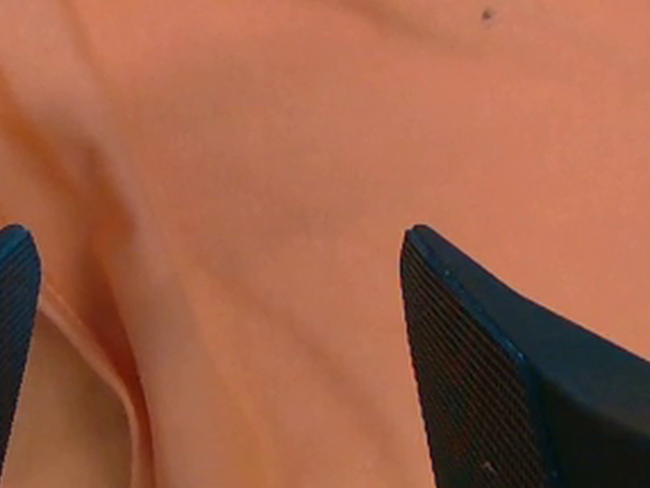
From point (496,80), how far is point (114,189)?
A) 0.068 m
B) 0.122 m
B
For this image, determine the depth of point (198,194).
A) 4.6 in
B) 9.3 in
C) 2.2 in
B
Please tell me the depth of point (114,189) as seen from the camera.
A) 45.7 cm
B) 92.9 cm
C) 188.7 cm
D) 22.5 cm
D
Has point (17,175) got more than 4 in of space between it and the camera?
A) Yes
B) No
A
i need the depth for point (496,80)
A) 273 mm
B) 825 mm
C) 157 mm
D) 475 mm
A
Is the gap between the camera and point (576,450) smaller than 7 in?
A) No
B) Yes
B
